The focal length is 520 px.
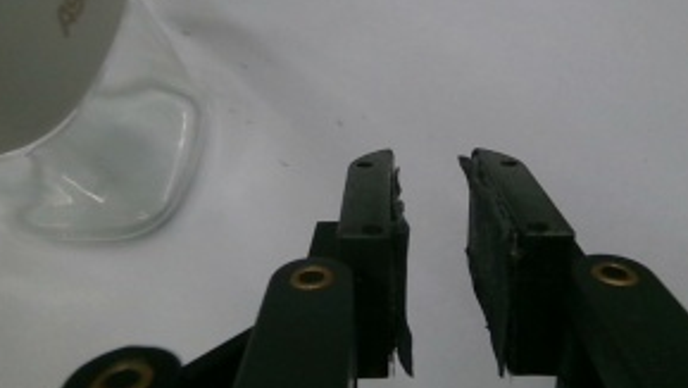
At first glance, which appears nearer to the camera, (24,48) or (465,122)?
(24,48)

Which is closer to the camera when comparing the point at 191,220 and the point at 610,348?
the point at 610,348

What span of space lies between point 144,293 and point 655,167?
0.628 ft

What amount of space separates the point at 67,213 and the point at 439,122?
14.7cm

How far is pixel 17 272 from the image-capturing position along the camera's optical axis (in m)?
0.200

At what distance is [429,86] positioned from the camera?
21.1 centimetres

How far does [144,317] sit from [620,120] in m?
0.191

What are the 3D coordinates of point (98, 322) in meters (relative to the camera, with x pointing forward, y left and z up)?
(0.188, 0.083, -0.043)

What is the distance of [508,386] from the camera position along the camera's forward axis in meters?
0.162

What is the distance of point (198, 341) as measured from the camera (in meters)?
0.180

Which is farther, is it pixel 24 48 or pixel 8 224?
pixel 8 224

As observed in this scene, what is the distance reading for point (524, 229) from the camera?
72 mm

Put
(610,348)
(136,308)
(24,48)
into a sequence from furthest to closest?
(136,308), (24,48), (610,348)

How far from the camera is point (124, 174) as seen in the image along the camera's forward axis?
211 millimetres

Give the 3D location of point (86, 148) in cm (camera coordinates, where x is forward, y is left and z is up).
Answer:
(21.9, 10.4, 1.9)

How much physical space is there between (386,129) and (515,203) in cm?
12.8

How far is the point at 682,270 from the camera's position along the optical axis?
0.168m

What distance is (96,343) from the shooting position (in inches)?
7.27

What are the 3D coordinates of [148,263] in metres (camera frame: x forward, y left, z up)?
(0.194, 0.069, -0.024)

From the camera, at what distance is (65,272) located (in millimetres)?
197

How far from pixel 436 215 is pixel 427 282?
0.025 meters

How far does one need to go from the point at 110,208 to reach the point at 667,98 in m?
0.223

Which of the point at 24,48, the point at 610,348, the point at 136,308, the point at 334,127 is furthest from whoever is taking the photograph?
the point at 334,127
